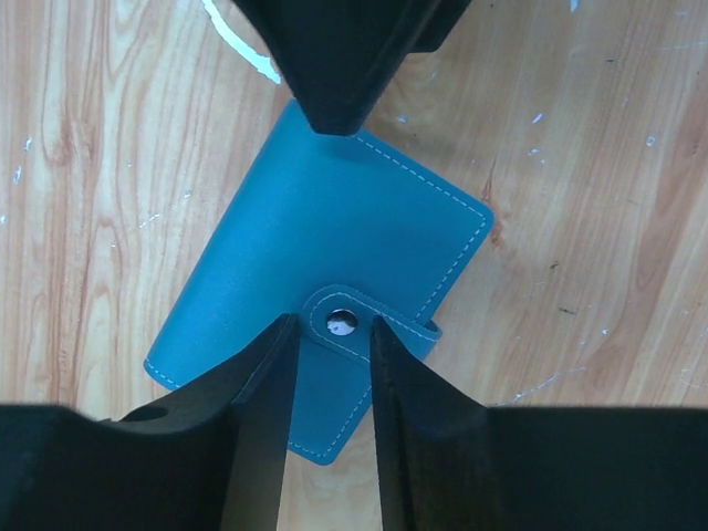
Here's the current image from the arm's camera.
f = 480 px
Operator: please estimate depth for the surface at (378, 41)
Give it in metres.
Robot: roughly 0.089 m
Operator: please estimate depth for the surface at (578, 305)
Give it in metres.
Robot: roughly 0.174 m
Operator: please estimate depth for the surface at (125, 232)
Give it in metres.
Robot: roughly 0.162 m
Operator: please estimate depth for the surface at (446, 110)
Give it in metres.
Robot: roughly 0.156 m
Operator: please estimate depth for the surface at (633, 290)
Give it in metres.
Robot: roughly 0.174 m
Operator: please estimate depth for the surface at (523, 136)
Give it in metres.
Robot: roughly 0.159 m
